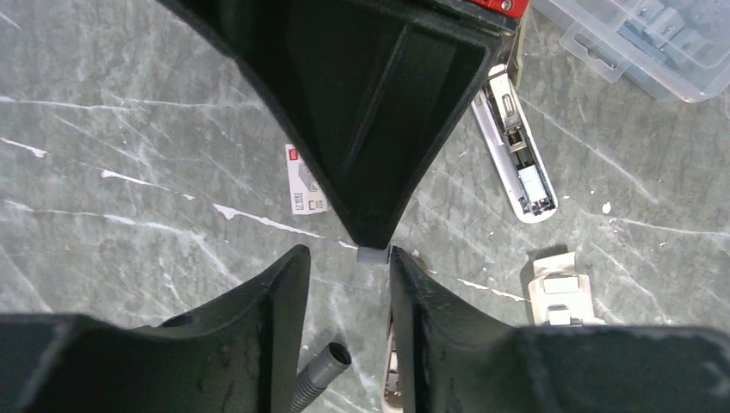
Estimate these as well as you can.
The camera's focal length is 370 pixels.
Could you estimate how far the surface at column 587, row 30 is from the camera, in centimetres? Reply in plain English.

The camera is separated from the surface at column 587, row 30 by 21.7 centimetres.

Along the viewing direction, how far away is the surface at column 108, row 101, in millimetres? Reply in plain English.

The z-distance from the camera to the surface at column 108, row 101 is 322 millimetres.

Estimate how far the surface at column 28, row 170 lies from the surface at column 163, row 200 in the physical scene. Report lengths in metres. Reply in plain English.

A string stretched from the surface at column 163, row 200 to the surface at column 28, row 170 would measure 0.143 metres.

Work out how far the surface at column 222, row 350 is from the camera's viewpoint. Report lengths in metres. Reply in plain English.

Looking through the camera, the surface at column 222, row 350 is about 0.060 metres away.

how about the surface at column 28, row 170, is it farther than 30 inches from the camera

no

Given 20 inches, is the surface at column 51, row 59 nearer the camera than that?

yes

